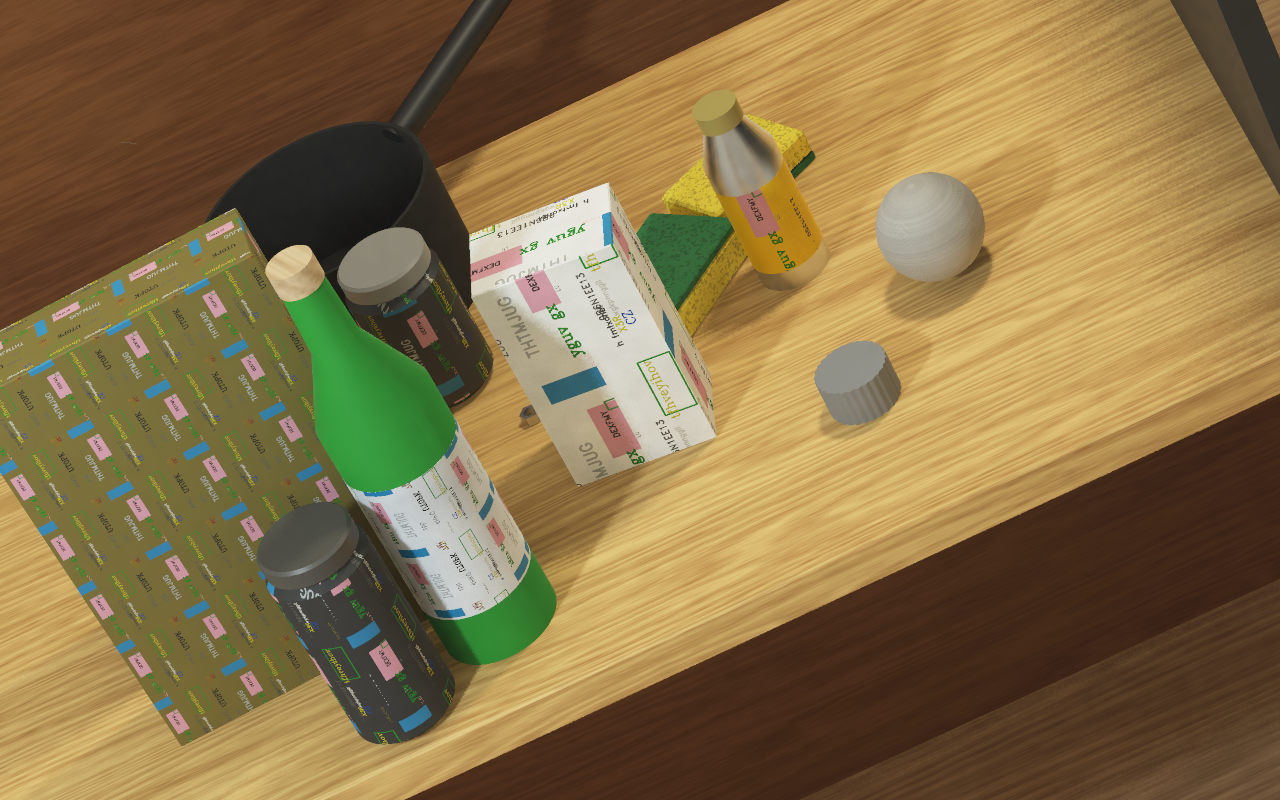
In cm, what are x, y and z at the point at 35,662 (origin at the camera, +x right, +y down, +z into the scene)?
(-39.3, 17.1, 310.9)

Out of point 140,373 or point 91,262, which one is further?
point 91,262

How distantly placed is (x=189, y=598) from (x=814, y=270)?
463 millimetres

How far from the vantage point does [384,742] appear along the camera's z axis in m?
2.891

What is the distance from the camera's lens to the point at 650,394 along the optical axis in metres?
2.970

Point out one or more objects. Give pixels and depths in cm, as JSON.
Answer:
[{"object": "cap", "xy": [857, 382], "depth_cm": 293.2}, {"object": "box", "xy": [592, 335], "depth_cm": 293.9}]

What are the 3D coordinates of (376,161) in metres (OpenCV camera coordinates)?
(-0.180, -0.163, 3.269)

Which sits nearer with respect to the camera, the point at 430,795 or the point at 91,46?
the point at 91,46

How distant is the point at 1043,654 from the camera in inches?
151.17

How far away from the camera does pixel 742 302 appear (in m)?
3.088

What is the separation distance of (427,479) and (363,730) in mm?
170

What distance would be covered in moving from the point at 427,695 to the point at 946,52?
0.620m

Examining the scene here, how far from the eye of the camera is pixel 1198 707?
3770mm

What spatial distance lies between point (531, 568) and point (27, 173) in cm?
67.9

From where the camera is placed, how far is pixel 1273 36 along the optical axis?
4.383 metres

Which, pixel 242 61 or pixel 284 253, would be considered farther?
pixel 242 61

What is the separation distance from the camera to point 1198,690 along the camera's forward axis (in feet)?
12.414

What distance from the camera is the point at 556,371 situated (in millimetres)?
2955
